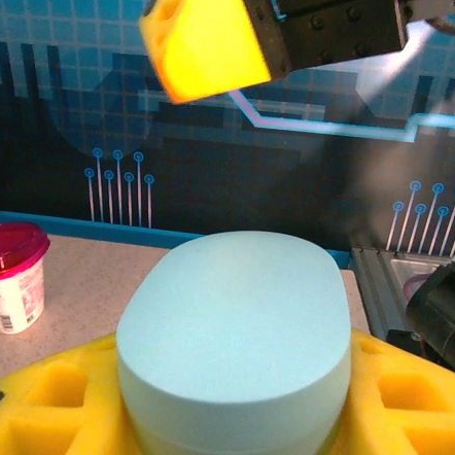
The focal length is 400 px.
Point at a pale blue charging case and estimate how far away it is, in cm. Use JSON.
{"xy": [234, 336], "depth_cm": 6.1}
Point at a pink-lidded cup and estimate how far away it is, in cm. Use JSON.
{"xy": [0, 254], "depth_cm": 42.8}
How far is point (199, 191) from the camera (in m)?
0.700
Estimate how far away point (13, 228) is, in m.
0.471
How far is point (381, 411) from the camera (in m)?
0.058
